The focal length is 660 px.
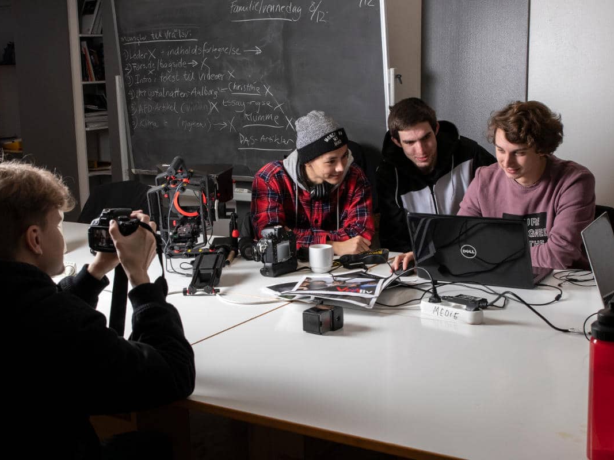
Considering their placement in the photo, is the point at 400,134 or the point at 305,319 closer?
the point at 305,319

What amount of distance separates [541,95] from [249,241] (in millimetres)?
1840

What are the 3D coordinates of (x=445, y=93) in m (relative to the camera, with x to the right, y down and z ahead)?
(0.77, -0.77, 3.73)

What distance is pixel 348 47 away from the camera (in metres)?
3.77

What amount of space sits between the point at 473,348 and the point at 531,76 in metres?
2.29

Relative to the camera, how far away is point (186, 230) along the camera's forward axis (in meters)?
2.51

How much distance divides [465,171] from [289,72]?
143 cm

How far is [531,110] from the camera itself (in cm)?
250

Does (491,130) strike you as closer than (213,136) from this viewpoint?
Yes

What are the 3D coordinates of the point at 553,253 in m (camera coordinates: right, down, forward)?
(0.87, 0.08, 2.36)

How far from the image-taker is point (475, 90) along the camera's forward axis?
11.9 feet

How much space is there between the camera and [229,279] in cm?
235

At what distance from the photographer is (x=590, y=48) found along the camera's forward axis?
3321 millimetres

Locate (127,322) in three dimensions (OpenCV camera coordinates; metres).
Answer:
(-0.51, 0.26, 1.87)

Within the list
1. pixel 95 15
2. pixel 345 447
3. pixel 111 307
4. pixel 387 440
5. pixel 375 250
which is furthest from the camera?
pixel 95 15

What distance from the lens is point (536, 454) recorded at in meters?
1.15

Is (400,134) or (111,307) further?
(400,134)

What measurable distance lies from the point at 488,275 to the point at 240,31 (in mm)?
2673

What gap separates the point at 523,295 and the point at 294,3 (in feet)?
8.24

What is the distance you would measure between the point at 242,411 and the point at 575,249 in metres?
1.52

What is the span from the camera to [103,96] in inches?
201

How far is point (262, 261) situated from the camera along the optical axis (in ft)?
7.97

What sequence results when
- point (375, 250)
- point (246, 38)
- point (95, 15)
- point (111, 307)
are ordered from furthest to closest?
point (95, 15) > point (246, 38) > point (375, 250) > point (111, 307)
